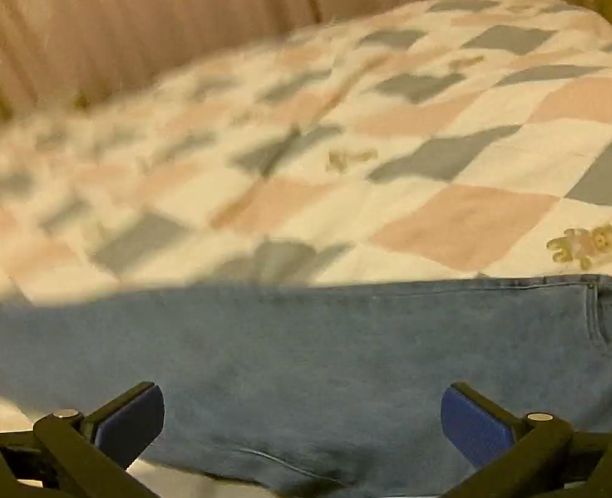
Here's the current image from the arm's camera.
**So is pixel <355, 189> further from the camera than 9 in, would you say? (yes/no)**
Yes.

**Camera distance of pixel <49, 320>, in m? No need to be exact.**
It's about 0.53 m away.

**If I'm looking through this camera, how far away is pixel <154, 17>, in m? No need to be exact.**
It's 1.55 m away.

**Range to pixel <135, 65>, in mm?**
It's about 1682 mm away.

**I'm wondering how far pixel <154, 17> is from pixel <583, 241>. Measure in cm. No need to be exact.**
Roughly 170 cm in a straight line.

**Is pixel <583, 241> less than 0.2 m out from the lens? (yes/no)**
No.

